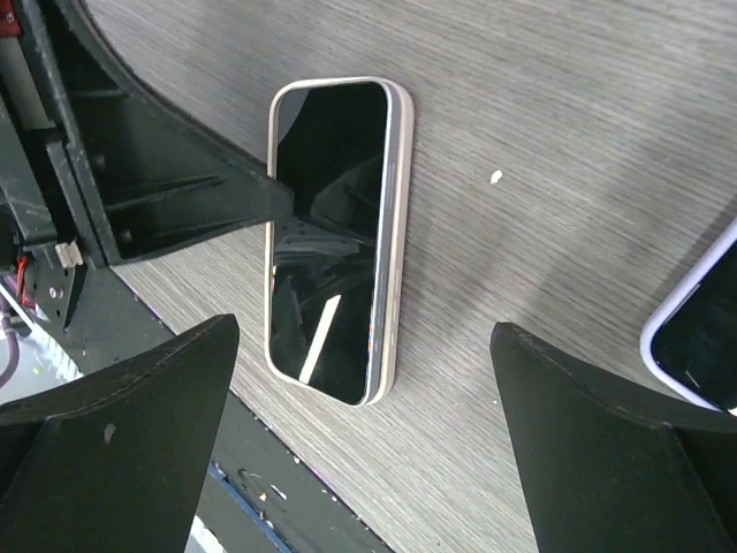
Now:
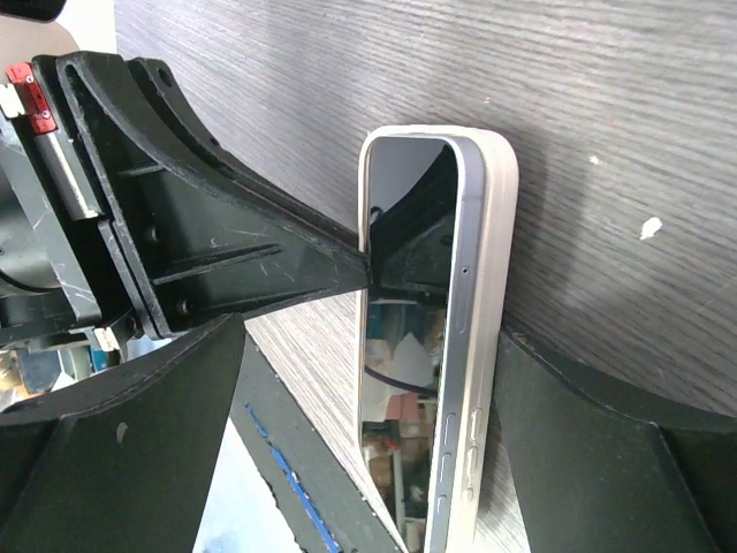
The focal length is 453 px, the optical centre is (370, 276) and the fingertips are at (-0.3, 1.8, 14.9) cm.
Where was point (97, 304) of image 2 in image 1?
[52, 223]
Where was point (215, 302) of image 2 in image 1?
[161, 230]
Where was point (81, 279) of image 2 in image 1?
[36, 195]
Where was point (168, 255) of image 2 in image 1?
[116, 183]
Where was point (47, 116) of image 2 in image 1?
[12, 21]
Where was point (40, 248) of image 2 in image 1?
out of view
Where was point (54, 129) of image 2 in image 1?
[19, 35]
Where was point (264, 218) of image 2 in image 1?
[212, 150]
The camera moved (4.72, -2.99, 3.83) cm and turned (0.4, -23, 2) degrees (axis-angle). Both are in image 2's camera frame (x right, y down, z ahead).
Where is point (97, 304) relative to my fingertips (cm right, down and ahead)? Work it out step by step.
Match in image 1: (52, 223)
Lens distortion: small
Without the rotation = (52, 223) rotated by (-0.4, 23, -2) degrees = (272, 241)
Parallax in x = 272 - 97 = 175 px
Pixels from centre = 272 - 370 = -98 px
Depth = (focal length × move right - pixels from centre × move ahead) / parallax = (453 × 4.72 - (-98) × 3.83) / 175 = (2138.16 - (-375.34)) / 175 = 2513.5 / 175 = 14.4 cm
Right of the camera = (x - centre x) × depth / focal length = (97 - 370) × 14.4 / 453 = -8.7 cm
Down from the camera = (y - centre y) × depth / focal length = (304 - 276) × 14.4 / 453 = 0.9 cm
Offset = (right, down, depth) - fingertips = (-8.7, 0.9, 14.4) - (-0.3, 1.8, 14.9) = (-8.4, -0.9, -0.5) cm
Between the fingers? no
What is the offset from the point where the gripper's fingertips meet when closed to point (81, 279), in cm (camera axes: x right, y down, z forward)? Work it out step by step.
Match in image 1: (36, 195)
Lens distortion: small
Without the rotation = (36, 195) rotated by (-0.4, 23, -2) degrees = (260, 219)
Parallax in x = 260 - 81 = 179 px
Pixels from centre = 260 - 370 = -110 px
Depth = (focal length × move right - pixels from centre × move ahead) / parallax = (453 × 4.72 - (-110) × 3.83) / 179 = (2138.16 - (-421.3)) / 179 = 2559.46 / 179 = 14.3 cm
Right of the camera ≈ -9.3 cm
Down from the camera ≈ 0.1 cm
Offset = (right, down, depth) - fingertips = (-9.3, 0.1, 14.3) - (-0.3, 1.8, 14.9) = (-9.0, -1.7, -0.6) cm
Between the fingers? no
